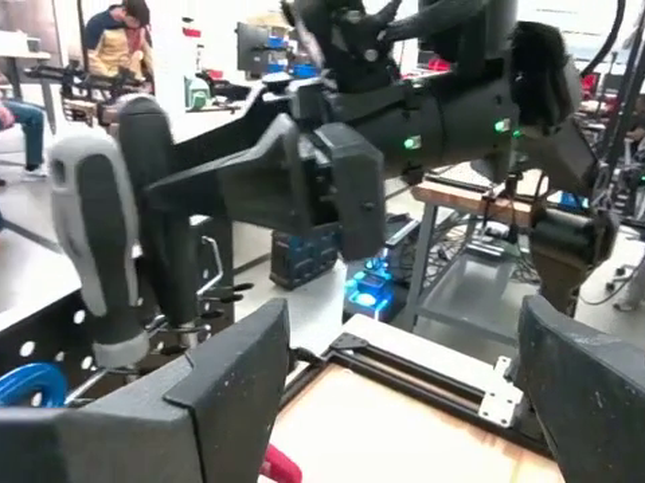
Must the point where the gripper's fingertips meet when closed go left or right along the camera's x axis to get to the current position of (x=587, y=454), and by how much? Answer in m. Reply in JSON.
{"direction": "right", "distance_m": 0.026}

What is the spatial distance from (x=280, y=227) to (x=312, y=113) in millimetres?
68

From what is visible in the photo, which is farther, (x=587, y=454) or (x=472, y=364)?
(x=472, y=364)

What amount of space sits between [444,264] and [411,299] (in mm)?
629

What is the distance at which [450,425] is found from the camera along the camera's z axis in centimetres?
69.8

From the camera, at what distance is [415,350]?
0.869 m

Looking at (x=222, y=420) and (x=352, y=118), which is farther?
(x=352, y=118)

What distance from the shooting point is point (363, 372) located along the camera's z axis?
0.804 meters

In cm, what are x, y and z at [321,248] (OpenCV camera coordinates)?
(0.4, 4.7, 277.3)

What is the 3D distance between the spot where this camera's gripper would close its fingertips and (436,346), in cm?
82.9

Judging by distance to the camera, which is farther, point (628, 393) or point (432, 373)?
point (432, 373)

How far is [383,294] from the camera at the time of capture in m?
2.358

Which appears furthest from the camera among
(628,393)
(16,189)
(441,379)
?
(16,189)

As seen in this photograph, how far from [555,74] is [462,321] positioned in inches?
82.59

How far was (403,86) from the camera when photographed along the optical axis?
0.752ft

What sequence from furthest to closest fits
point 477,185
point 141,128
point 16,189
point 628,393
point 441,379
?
point 16,189
point 477,185
point 441,379
point 141,128
point 628,393

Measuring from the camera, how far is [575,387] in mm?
75

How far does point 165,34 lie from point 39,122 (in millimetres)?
1351

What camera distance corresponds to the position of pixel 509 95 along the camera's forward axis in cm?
24.4

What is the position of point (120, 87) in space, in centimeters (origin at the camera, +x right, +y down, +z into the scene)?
(-150.8, -115.8, 343.5)

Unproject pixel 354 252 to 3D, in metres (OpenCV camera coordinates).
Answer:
(0.014, 0.005, 0.188)

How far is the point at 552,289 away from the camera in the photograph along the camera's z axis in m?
0.507

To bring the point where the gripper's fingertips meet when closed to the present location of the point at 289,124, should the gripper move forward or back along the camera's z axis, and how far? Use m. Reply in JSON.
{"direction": "forward", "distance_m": 0.085}

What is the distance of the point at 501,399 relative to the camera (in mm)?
727

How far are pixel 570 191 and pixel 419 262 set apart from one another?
5.782 ft

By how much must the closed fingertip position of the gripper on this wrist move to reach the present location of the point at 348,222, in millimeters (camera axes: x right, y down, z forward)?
(-10, -28, 75)

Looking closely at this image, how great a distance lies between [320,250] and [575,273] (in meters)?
2.319
